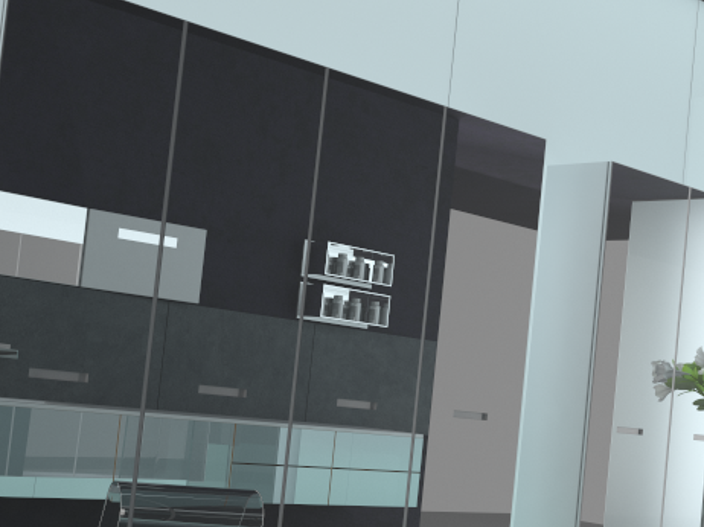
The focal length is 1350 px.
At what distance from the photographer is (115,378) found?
456 centimetres

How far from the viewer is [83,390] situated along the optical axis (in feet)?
14.7

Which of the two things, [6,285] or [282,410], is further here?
[282,410]

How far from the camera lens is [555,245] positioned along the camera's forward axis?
264 inches

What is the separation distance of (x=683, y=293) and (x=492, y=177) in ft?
5.25

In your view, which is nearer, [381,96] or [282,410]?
[282,410]

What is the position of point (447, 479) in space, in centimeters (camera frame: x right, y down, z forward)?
(40, 92, 572)

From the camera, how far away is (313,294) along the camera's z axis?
519 cm

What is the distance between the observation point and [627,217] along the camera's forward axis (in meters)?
6.62

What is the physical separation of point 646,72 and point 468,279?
2252mm

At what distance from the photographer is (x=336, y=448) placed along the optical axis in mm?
5270

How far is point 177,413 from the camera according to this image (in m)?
4.74

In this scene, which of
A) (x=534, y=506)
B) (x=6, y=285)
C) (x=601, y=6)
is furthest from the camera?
(x=601, y=6)

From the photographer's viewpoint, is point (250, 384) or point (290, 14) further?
point (290, 14)

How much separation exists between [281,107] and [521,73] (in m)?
1.98

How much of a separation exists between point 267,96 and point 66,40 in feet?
2.84

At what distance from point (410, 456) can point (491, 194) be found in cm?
121

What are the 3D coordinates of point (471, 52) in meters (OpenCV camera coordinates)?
(0.57, -1.00, 6.43)

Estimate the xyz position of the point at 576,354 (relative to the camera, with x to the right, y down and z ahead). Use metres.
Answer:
(1.08, 0.44, 6.52)

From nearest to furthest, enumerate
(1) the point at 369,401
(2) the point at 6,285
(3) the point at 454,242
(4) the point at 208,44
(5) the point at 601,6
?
(2) the point at 6,285 → (4) the point at 208,44 → (1) the point at 369,401 → (3) the point at 454,242 → (5) the point at 601,6

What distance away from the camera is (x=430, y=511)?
5645 mm

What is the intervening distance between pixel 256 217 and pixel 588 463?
234 centimetres

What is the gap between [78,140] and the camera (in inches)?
176
